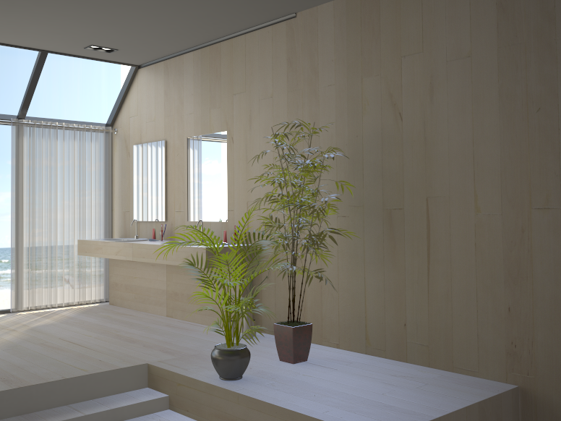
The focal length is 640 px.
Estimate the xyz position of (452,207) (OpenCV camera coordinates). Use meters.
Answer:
(1.15, -0.02, 4.34)

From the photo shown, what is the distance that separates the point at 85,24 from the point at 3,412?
334 centimetres

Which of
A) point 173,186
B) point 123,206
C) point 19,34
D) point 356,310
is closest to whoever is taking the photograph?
point 356,310

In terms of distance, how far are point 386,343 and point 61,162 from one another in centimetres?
430

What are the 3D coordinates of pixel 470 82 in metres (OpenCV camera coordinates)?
(1.24, -0.84, 4.23)

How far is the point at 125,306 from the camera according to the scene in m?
7.19

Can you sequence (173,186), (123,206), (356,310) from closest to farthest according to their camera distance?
(356,310), (173,186), (123,206)

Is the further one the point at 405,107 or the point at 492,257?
the point at 405,107

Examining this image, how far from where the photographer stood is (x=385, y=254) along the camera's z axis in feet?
15.5

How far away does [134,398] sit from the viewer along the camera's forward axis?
14.2ft

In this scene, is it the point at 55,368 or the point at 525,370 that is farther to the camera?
the point at 55,368

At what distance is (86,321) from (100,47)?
275 centimetres

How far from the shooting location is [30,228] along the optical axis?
6.93 metres

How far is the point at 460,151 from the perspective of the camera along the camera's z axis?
429 cm

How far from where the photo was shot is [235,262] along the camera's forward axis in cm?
404

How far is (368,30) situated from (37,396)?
3.45m

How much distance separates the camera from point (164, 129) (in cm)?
684

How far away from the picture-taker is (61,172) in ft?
23.4

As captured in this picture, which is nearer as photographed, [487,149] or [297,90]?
[487,149]

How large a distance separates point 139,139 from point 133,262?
4.60 feet

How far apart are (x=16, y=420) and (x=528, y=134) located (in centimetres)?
356

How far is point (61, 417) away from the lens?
12.9 feet

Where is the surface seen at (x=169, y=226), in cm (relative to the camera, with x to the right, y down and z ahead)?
(-118, 16, 678)
